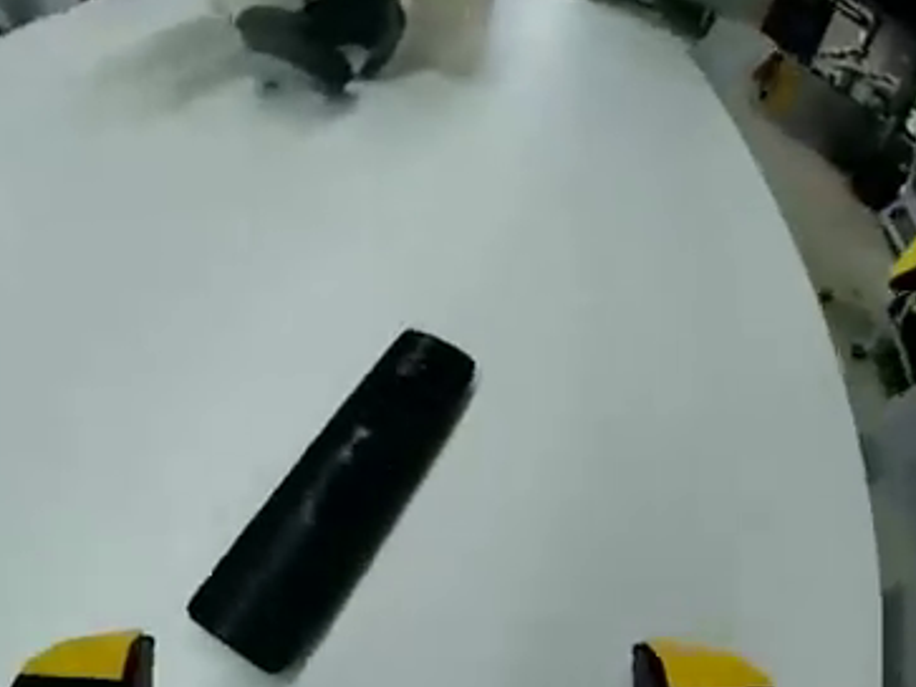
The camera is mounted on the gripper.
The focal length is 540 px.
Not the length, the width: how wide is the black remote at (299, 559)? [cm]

Roughly 4.0cm.

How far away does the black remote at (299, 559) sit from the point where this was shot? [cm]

About 16.8cm.

